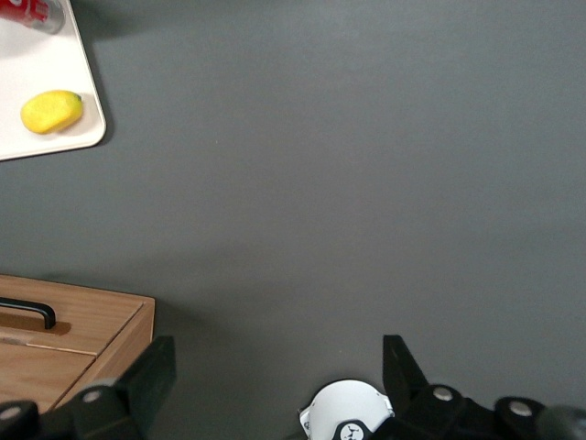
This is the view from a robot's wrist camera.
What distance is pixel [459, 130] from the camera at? About 559 mm from the camera.
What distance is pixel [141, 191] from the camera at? About 563 mm from the camera.
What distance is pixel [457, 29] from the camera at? About 518 mm from the camera.
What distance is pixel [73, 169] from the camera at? About 549 mm from the camera.
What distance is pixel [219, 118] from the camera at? About 538 mm from the camera.
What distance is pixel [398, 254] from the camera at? About 612 mm from the camera.
